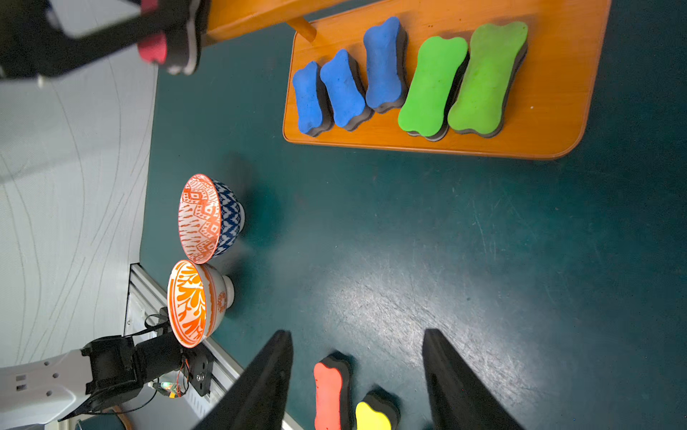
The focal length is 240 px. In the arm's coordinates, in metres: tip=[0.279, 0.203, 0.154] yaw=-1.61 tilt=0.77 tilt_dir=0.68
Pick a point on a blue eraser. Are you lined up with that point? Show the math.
Blue eraser: at (340, 73)
Where the gripper would land if lowered straight down: (440, 285)
Error right in the image ≈ -0.084 m
Error up in the image ≈ 0.194 m
Image right, in the arm's axes = (cos(yaw), sin(yaw)) = (cos(-1.61), sin(-1.61)) = (-0.039, -0.999)
Image up, in the arm's axes = (-sin(yaw), cos(yaw)) = (0.999, -0.039)
Move = error right × image right + error up × image up = -0.084 × (-0.039, -0.999) + 0.194 × (0.999, -0.039) = (0.197, 0.076) m
Target = tip + move = (0.279, 0.203) + (0.197, 0.076) = (0.476, 0.279) m
Length of the move = √(0.197² + 0.076²) = 0.211 m
Lined up (within 0.02 m)? 0.211 ≥ 0.02, so no
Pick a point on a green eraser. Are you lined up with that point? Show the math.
Green eraser: at (497, 43)
Where the gripper would land if lowered straight down: (440, 285)
Error right in the image ≈ 0.051 m
Error up in the image ≈ 0.169 m
Image right, in the arm's axes = (cos(yaw), sin(yaw)) = (cos(-1.61), sin(-1.61)) = (-0.039, -0.999)
Image up, in the arm's axes = (-sin(yaw), cos(yaw)) = (0.999, -0.039)
Move = error right × image right + error up × image up = 0.051 × (-0.039, -0.999) + 0.169 × (0.999, -0.039) = (0.167, -0.058) m
Target = tip + move = (0.279, 0.203) + (0.167, -0.058) = (0.446, 0.145) m
Length of the move = √(0.167² + (-0.058)²) = 0.177 m
Lined up (within 0.02 m)? 0.177 ≥ 0.02, so no
